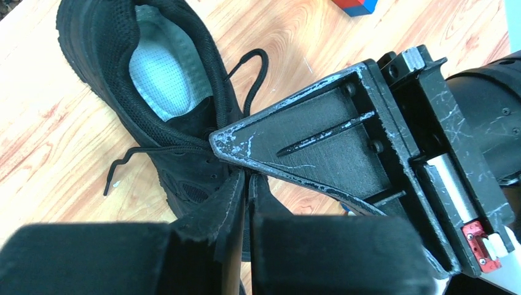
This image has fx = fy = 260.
Q: lateral offset of the black shoe from the end effector's fingertips. Measure in meters. Just the number. Count right as positive.
-0.057
How far must I push the gripper forward so the fingertips line up with the black shoe (meters)? Just the number.
0.058
